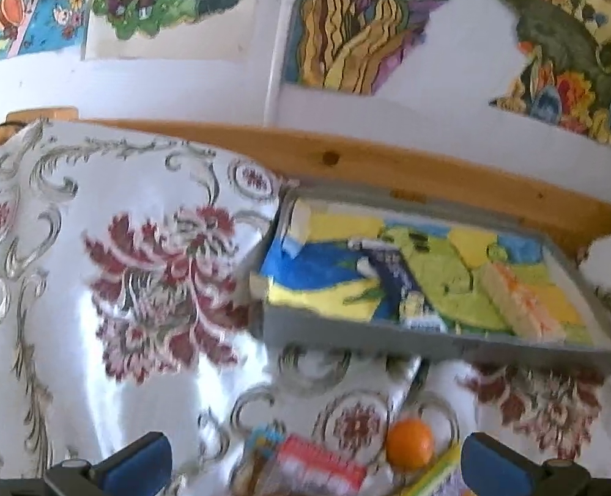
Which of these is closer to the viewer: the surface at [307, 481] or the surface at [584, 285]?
The surface at [307, 481], I think.

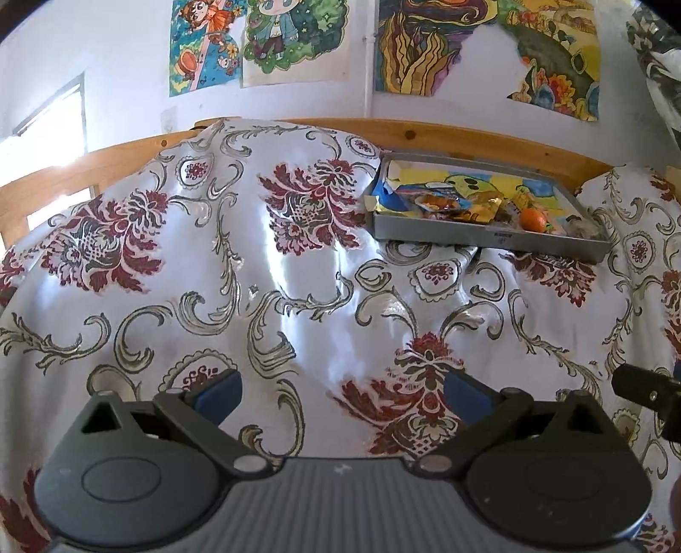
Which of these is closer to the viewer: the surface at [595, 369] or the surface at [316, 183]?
The surface at [595, 369], I think.

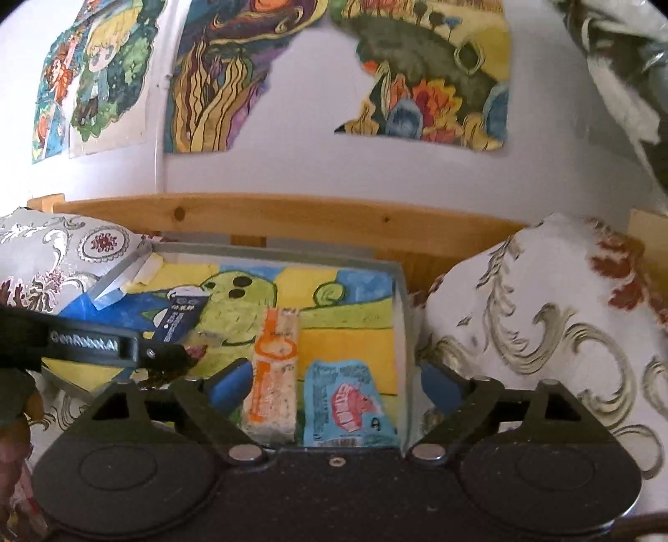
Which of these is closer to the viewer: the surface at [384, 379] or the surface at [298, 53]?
The surface at [384, 379], I think.

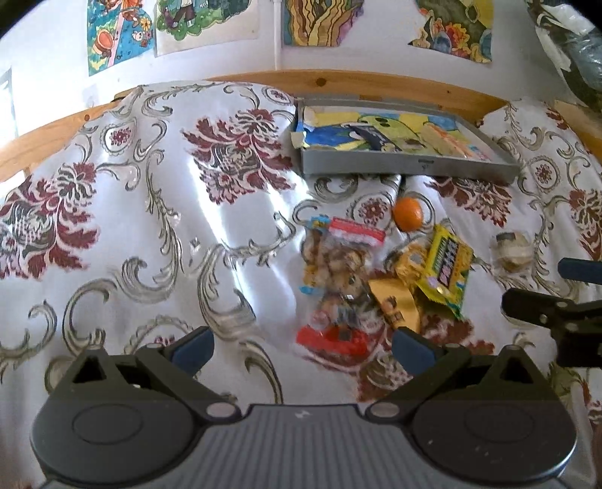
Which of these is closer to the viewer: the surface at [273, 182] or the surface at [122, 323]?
The surface at [122, 323], I think.

